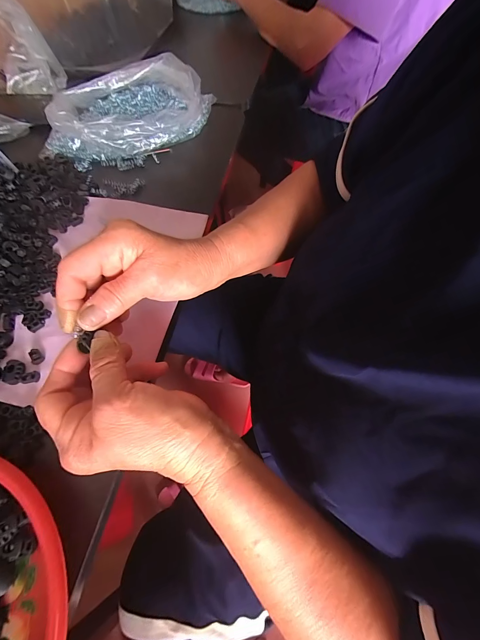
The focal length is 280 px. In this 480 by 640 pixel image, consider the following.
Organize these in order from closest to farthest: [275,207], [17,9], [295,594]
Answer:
[295,594] → [275,207] → [17,9]

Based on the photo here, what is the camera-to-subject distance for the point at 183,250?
223 mm

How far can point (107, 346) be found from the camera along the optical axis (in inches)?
7.93

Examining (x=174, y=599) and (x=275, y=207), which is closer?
(x=275, y=207)

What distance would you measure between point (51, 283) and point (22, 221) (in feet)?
0.294

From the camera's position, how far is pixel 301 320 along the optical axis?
0.261 meters

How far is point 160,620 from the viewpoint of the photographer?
1.218 feet

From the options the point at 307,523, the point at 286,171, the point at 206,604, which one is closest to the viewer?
the point at 307,523

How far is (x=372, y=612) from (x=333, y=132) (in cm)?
90.8

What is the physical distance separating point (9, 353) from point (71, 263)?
0.150m

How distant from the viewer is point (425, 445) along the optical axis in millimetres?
149

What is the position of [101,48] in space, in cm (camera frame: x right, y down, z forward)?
(-27.2, -53.5, 55.3)

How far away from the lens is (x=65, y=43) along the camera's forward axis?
50.9 centimetres

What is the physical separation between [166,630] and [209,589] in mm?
83

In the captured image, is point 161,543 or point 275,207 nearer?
point 275,207

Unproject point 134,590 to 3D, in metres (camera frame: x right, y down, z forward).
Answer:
(-0.148, 0.378, 0.393)

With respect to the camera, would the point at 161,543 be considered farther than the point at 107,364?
Yes

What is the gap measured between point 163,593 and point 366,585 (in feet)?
1.061

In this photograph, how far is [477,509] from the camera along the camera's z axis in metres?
0.126

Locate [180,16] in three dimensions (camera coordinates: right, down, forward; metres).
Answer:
(-0.135, -0.690, 0.637)

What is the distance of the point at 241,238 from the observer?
268 mm

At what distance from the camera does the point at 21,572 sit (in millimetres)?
197

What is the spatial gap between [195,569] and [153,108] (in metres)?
0.649
